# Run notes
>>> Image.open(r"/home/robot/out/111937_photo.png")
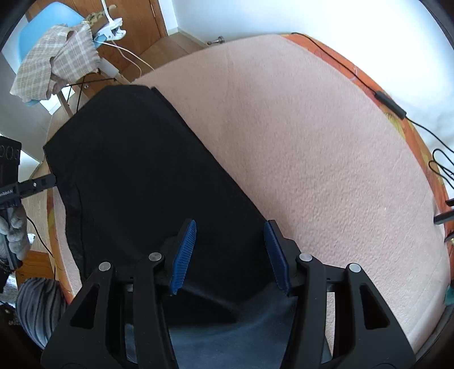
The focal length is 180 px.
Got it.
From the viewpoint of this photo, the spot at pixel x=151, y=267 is 0.068 m away.
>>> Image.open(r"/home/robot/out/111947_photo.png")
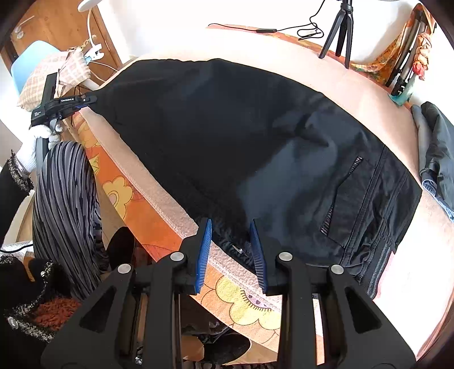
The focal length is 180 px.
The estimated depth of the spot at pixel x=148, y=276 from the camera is 0.067 m.
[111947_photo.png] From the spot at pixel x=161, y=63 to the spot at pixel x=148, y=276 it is 0.441 m.
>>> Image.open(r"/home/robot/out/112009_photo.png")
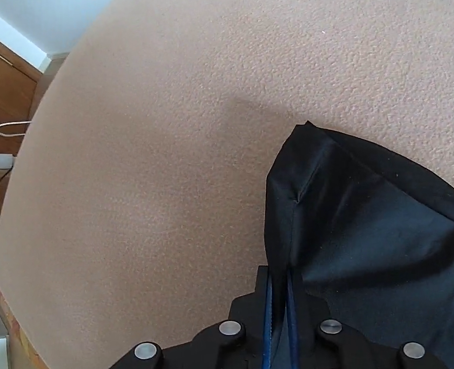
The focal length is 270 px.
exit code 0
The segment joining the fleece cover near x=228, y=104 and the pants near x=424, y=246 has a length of 0.155 m.
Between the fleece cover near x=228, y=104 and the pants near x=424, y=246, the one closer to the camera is the pants.
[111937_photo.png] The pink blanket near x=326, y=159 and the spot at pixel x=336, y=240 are 0.085 m apart.
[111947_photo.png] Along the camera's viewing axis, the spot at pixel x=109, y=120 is 0.267 m out.
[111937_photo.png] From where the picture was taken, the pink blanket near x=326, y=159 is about 0.166 m away.
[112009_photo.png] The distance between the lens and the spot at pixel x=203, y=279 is 0.159 m.
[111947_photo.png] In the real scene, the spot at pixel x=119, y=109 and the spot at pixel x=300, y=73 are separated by 0.366 m, point to point.
